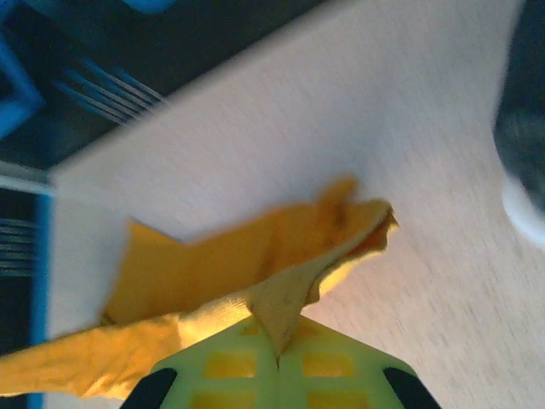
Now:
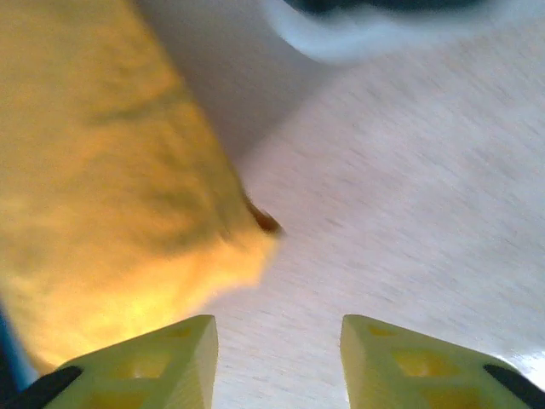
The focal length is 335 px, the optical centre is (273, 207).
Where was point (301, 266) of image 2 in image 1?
hidden
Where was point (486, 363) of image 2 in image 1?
on the gripper
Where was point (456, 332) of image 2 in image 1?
out of view
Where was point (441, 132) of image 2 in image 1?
out of view
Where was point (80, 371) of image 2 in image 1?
on the gripper
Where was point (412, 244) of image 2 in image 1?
[514, 383]
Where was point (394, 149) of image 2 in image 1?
[520, 297]
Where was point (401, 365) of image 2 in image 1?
on the gripper
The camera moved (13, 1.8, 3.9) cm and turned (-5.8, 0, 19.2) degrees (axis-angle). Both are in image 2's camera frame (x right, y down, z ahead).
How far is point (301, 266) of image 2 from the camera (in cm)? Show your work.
Same point in image 1: hidden, so can't triangulate
Depth by eye ≈ 29.6 cm
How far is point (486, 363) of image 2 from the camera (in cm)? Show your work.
Same point in image 1: it moves with the camera, so can't triangulate
Depth by eye ≈ 6.3 cm
